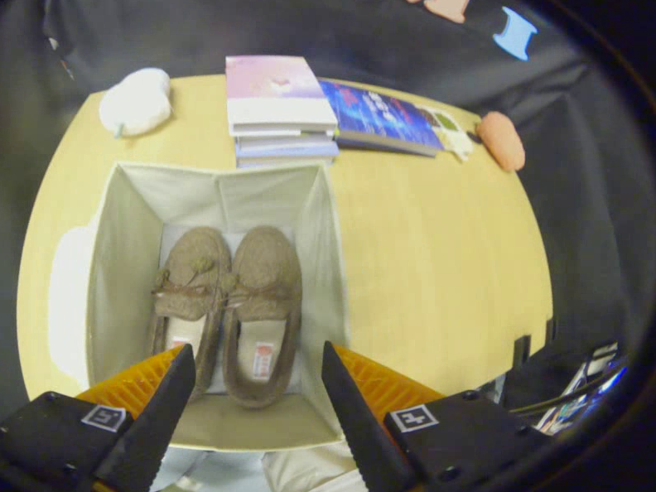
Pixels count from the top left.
Pixel (369, 446) from pixel (322, 277), distance, in mm? around 173 mm
Who's farther from the camera here, pixel (298, 91) or pixel (223, 393)? pixel (298, 91)
Say how far pixel (102, 366) is from pixel (245, 176). (in mm) around 222 mm
